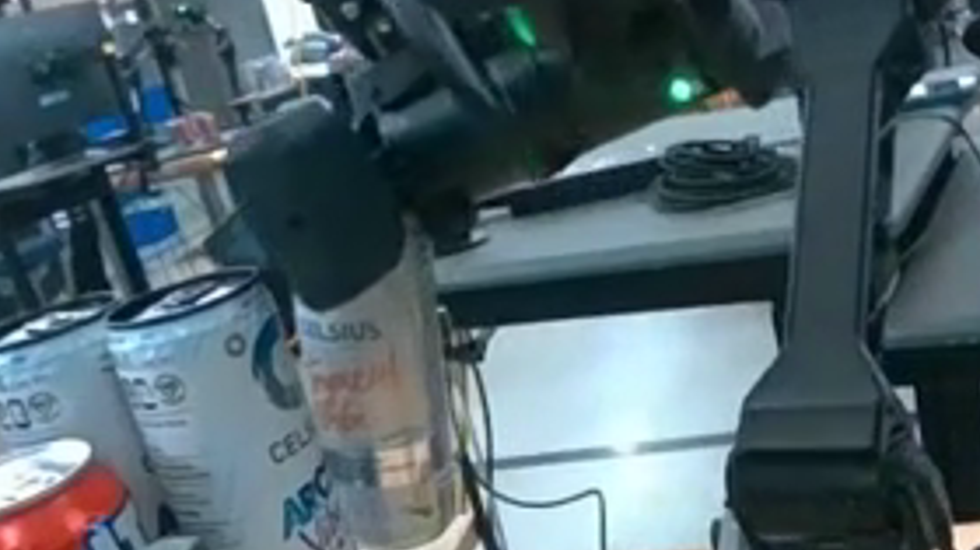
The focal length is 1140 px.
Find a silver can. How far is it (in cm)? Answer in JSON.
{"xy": [47, 383], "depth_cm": 37.8}
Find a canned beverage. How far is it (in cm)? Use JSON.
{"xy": [204, 352], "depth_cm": 36.6}
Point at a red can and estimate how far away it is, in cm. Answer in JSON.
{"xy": [33, 520], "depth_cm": 34.0}
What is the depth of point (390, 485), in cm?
44.1
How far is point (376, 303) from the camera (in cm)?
39.9
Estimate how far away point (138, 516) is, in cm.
36.9
